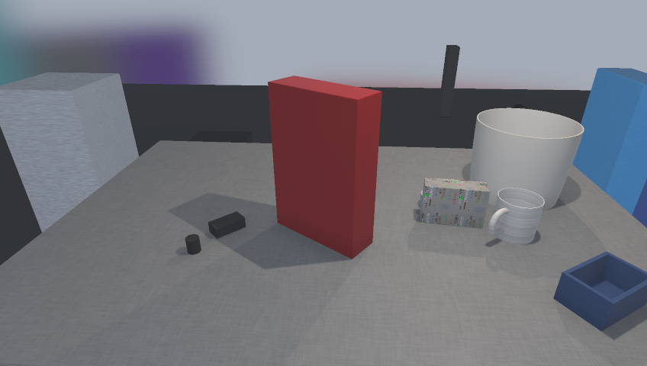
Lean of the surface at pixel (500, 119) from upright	1 deg
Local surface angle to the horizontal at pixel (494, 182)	86 deg
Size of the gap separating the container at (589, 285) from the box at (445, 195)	172 mm
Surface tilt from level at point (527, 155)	88 deg
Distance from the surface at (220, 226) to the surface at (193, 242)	60 mm
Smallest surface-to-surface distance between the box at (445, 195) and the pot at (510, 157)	58 mm
